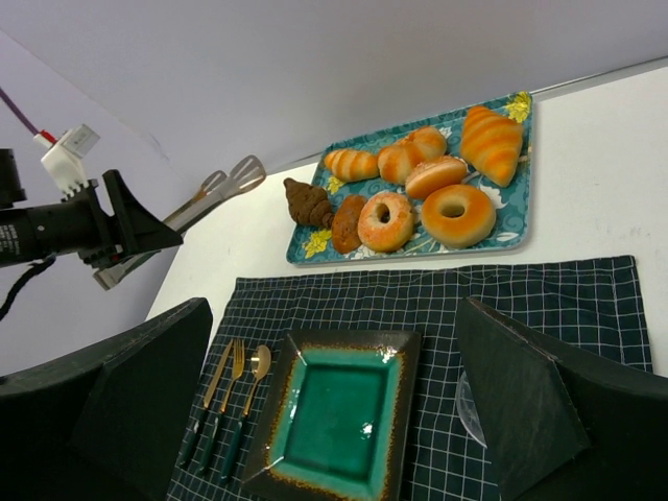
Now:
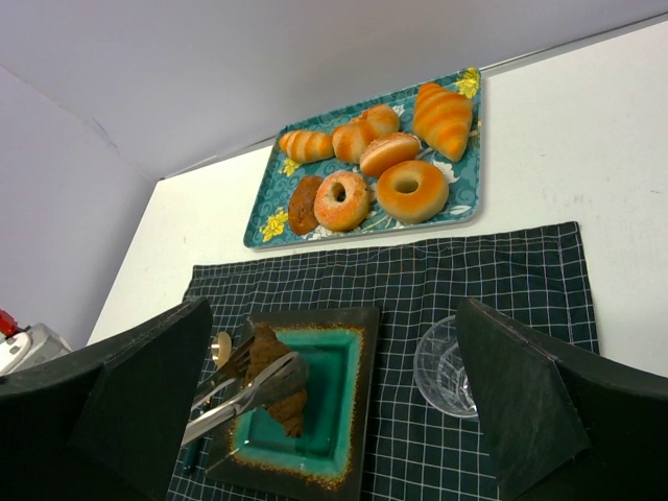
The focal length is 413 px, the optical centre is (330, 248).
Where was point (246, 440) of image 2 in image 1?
[282, 456]
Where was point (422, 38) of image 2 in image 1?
[472, 61]
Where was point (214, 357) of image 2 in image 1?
[253, 370]
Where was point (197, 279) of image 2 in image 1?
[240, 291]
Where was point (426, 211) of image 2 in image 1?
[472, 236]
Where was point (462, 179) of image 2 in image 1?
[510, 205]
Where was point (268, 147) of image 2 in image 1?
[314, 164]
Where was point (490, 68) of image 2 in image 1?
[541, 92]
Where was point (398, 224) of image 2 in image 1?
[442, 248]
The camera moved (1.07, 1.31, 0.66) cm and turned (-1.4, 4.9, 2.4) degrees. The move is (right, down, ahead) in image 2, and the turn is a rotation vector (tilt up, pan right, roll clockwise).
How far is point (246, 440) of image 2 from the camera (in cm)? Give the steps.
Same point in image 1: (282, 456)
Lens distortion: small
With the camera's turn undone = (282, 456) rotated by (1.4, -4.9, -2.4) degrees = (255, 449)
Parallax in x = 255 - 246 = 9 px, too small to triangulate
Estimated depth ≈ 48.9 cm
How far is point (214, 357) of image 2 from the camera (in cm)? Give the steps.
Same point in image 1: (253, 370)
Lens distortion: small
With the camera's turn undone = (253, 370) rotated by (1.4, -4.9, -2.4) degrees = (222, 365)
Parallax in x = 222 - 214 = 8 px, too small to triangulate
Estimated depth ≈ 58.7 cm
